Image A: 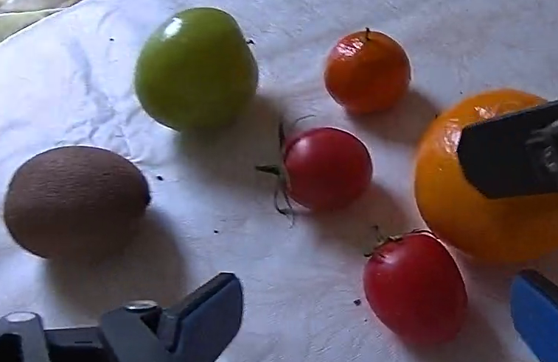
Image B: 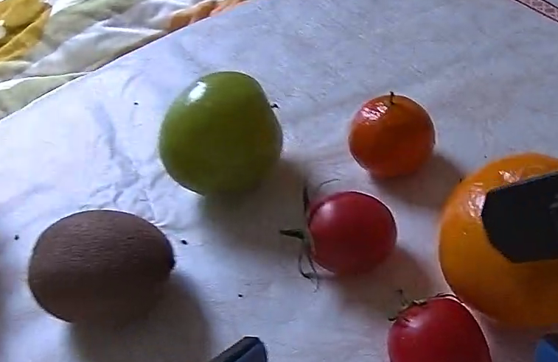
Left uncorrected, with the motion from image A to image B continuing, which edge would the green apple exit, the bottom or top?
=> bottom
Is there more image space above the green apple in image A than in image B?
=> no
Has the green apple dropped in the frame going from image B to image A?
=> no
